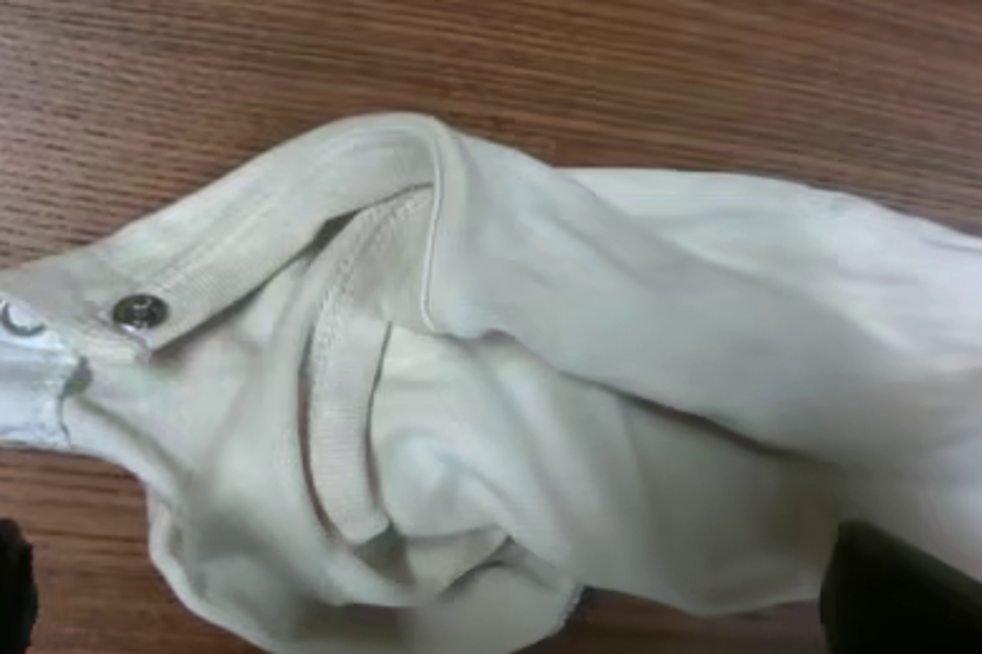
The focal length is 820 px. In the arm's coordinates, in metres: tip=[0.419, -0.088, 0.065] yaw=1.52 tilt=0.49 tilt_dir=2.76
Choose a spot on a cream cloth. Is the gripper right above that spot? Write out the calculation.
Cream cloth: pixel (511, 382)
Where the gripper would land: (373, 447)
Offset right in the image: about 0.028 m
Offset up in the image: about 0.011 m
Image right, in the arm's axes = (cos(yaw), sin(yaw)) = (cos(1.52), sin(1.52)) = (0.051, 0.999)
Image up, in the arm's axes = (-sin(yaw), cos(yaw)) = (-0.999, 0.051)
Move = offset right * image right + offset up * image up = 0.028 * (0.051, 0.999) + 0.011 * (-0.999, 0.051) = (-0.010, 0.029) m
Goal = tip + move = (0.419, -0.088) + (-0.010, 0.029) = (0.409, -0.059) m
Length of the move = sqrt((-0.010)^2 + 0.029^2) = 0.031 m
Lined up (within 0.02 m)? 0.031 >= 0.02, so no
